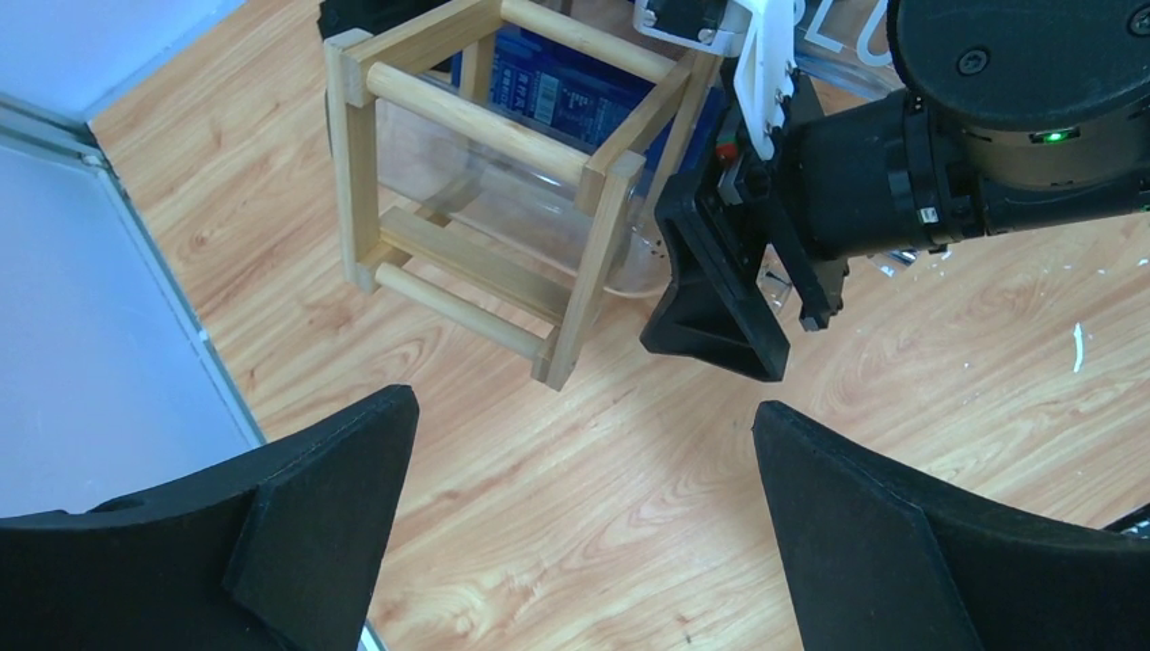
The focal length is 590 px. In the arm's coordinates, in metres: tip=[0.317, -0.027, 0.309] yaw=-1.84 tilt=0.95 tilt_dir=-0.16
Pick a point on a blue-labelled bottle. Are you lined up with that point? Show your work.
Blue-labelled bottle: pixel (570, 88)
Where the gripper would land, going straight down: (647, 385)
Error right in the image ~ -0.042 m
Error up in the image ~ 0.177 m
Image right, in the arm's axes = (cos(yaw), sin(yaw)) = (cos(-1.84), sin(-1.84)) = (-0.266, -0.964)
Image up, in the arm's axes = (-sin(yaw), cos(yaw)) = (0.964, -0.266)
Move = error right * image right + error up * image up = -0.042 * (-0.266, -0.964) + 0.177 * (0.964, -0.266) = (0.182, -0.007) m
Goal = tip + move = (0.317, -0.027) + (0.182, -0.007) = (0.499, -0.034) m
Length of the move = sqrt(0.182**2 + (-0.007)**2) = 0.182 m
Lined up (within 0.02 m)? 0.182 >= 0.02, so no
